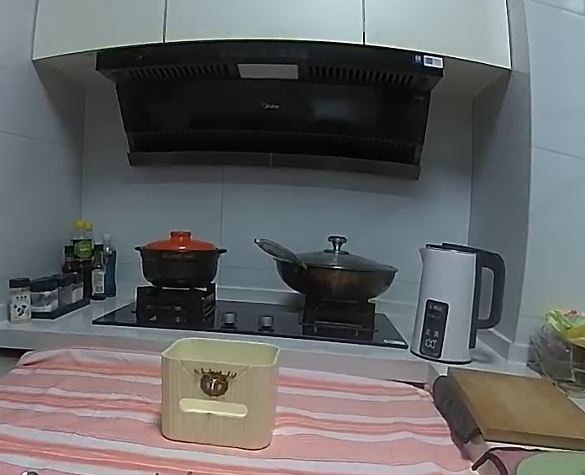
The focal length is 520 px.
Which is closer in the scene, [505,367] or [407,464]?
[407,464]

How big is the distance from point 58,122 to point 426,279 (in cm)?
115.2

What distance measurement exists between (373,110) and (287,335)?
70.0 cm

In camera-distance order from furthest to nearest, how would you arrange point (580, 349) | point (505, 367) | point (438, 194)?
point (438, 194)
point (505, 367)
point (580, 349)

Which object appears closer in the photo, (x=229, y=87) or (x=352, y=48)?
(x=352, y=48)

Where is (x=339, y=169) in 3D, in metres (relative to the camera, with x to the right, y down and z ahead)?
(0.151, -0.220, 1.632)

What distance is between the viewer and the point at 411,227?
1.622m

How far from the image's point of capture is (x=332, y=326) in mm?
1278

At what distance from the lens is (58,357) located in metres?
1.021

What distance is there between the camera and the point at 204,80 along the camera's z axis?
4.715ft

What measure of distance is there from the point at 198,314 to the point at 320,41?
2.553 feet

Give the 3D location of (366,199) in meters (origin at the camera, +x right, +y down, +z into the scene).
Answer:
(0.234, -0.126, 1.629)

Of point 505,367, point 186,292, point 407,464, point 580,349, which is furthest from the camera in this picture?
point 186,292

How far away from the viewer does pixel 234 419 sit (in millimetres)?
677

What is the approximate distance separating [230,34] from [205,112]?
0.285 meters

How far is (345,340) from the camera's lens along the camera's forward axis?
1158 mm

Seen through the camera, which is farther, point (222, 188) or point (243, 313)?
point (222, 188)

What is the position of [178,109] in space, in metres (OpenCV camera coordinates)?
(-0.315, -0.388, 1.470)

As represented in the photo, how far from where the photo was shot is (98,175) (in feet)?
5.459

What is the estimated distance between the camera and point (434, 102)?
161.8 cm

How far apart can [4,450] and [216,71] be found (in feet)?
3.603

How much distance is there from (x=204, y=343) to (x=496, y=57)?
1041 mm

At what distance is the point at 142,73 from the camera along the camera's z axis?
4.405ft
